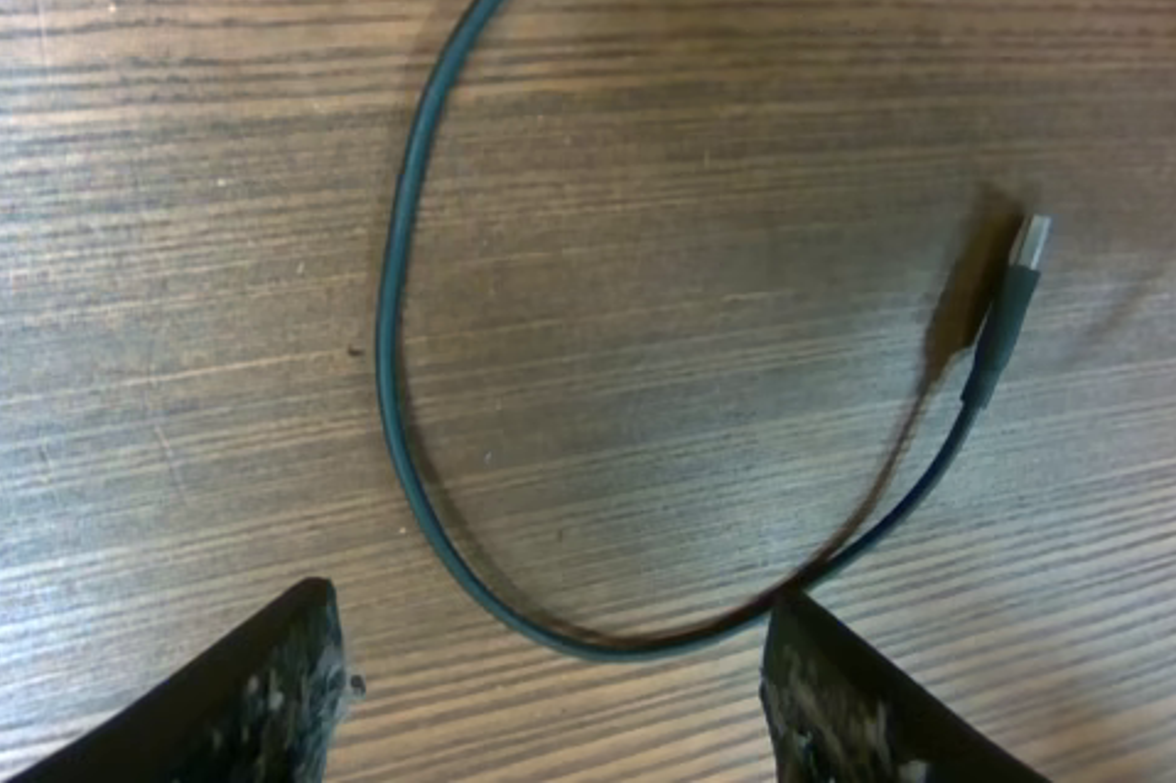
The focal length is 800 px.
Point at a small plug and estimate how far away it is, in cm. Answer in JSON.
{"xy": [1007, 308], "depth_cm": 19.7}
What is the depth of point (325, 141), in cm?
14.6
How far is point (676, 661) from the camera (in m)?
0.212
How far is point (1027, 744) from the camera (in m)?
0.272
